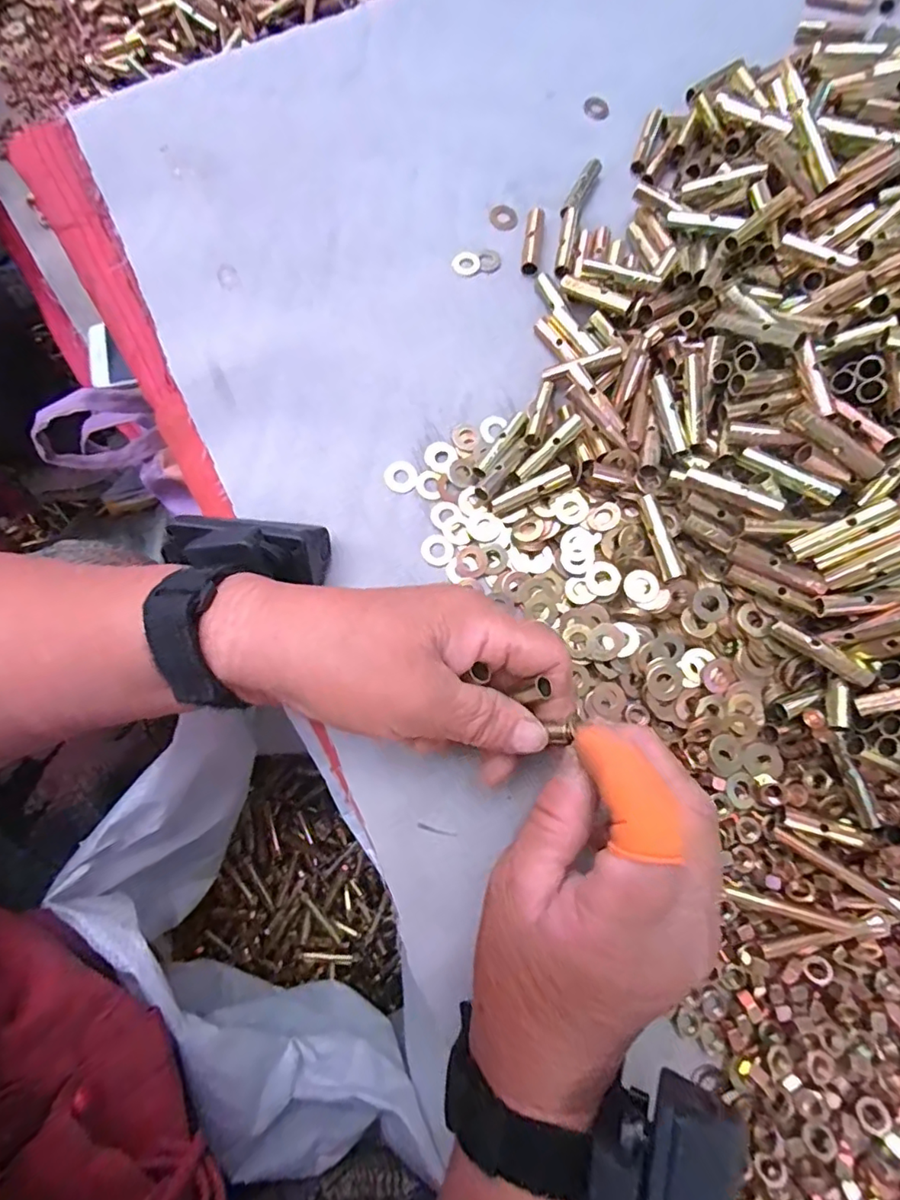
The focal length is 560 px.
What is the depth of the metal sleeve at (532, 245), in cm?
33.1
